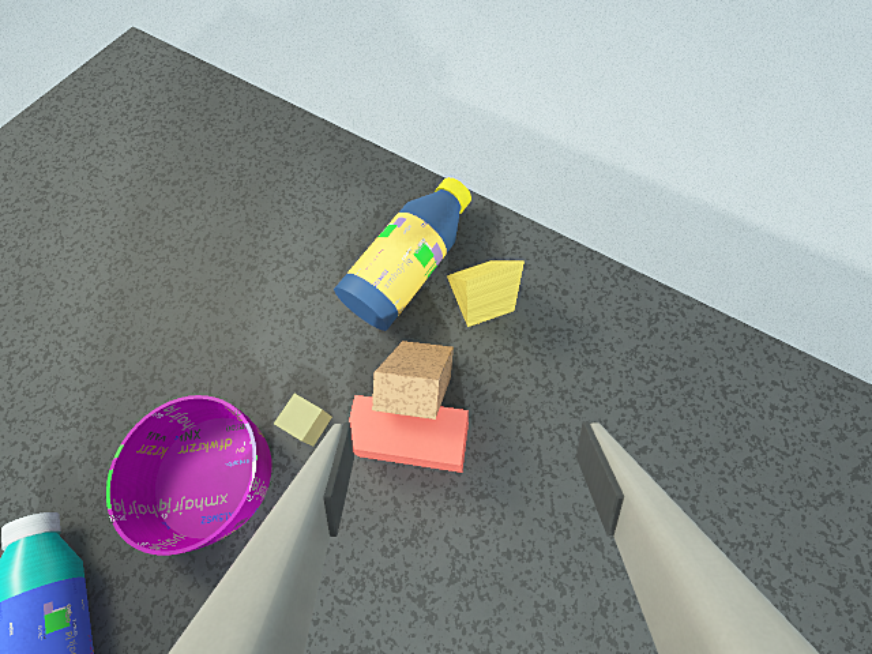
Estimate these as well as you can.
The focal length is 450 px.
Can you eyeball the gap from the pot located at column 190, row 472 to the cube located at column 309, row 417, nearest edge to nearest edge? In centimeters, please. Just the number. 1.2
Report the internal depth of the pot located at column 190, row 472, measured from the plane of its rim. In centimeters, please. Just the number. 3.8
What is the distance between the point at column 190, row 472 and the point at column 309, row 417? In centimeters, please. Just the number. 10.5
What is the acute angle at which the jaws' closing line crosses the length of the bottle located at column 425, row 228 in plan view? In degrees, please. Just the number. 55
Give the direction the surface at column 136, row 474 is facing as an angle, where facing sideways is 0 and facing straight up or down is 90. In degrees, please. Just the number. 10
